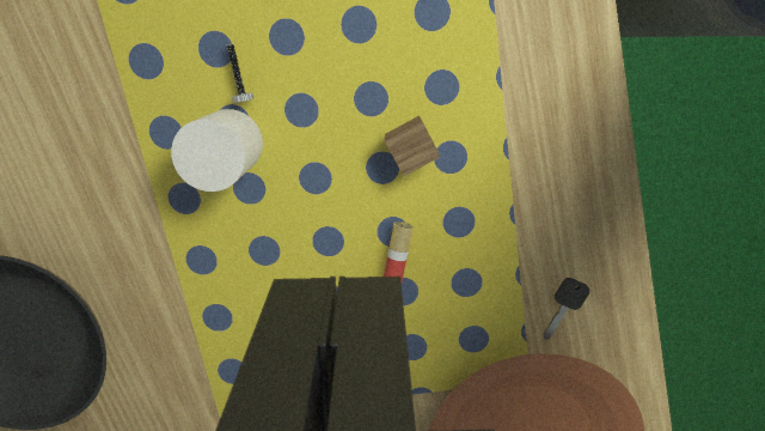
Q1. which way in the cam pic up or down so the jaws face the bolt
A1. up

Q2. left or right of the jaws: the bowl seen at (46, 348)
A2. left

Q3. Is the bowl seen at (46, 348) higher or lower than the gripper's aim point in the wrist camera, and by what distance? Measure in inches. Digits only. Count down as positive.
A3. +7.0

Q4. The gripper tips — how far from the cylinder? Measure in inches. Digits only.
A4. 9.2

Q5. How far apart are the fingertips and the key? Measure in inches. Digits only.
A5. 12.7

